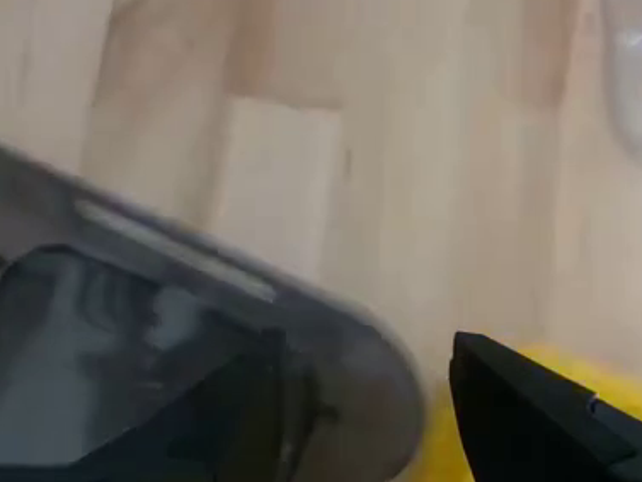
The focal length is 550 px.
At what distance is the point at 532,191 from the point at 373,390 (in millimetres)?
104

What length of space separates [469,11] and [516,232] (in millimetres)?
96

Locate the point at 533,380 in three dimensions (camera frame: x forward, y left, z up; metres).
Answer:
(0.080, -0.031, -0.021)

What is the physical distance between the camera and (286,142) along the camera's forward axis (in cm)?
21.3

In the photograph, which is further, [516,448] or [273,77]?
[273,77]

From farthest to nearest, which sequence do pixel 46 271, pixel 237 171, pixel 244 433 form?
pixel 237 171, pixel 46 271, pixel 244 433

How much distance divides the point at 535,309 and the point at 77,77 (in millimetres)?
195

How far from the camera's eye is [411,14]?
23.0 centimetres

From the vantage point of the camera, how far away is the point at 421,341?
207mm

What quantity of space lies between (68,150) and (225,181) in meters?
0.06

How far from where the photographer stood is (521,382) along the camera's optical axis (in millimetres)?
80

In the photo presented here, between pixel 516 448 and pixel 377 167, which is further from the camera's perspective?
pixel 377 167

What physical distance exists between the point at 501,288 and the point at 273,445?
5.94 inches

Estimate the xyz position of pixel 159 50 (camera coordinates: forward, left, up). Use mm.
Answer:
(211, 61, 72)

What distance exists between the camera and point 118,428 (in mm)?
184

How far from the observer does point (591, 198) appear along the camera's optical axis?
0.752 feet

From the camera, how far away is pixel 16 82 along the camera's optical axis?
0.20 metres

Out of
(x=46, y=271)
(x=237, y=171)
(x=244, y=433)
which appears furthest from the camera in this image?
(x=237, y=171)

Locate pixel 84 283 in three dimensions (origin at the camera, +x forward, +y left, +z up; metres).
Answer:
(0.187, 0.080, -0.015)

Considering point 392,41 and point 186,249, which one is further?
point 392,41

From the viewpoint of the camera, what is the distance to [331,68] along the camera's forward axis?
221mm

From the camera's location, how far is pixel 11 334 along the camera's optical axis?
0.593 feet

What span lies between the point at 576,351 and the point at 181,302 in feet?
0.50
